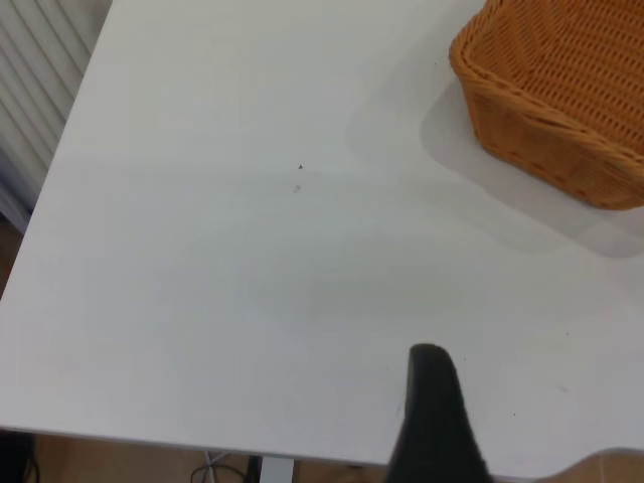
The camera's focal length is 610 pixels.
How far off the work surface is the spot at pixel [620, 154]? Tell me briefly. Relative to the work surface, the height of the spot at pixel [620, 154] is 9.9 cm.
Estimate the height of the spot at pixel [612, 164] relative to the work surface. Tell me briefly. Measured up from the work surface, the spot at pixel [612, 164] is at 8.9 cm.
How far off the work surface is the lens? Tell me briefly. The camera is 42.5 cm above the work surface.
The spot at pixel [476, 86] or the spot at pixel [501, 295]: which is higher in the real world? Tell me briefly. The one that's higher is the spot at pixel [476, 86].
